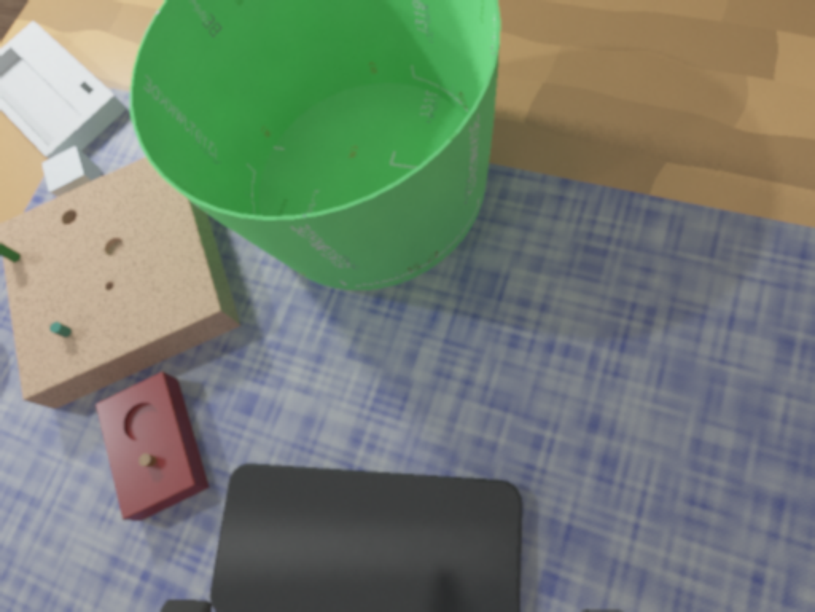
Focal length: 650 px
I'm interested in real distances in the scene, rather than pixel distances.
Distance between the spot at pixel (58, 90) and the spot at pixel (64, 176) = 3 in
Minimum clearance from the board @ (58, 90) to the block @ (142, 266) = 2 in
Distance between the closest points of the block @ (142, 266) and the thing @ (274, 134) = 1 in
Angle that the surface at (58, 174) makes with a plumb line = 90°
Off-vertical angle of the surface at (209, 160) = 8°
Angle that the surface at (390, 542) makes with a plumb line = 90°
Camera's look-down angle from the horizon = 67°
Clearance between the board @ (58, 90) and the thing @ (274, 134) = 5 in
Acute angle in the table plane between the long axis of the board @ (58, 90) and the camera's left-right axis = 44°
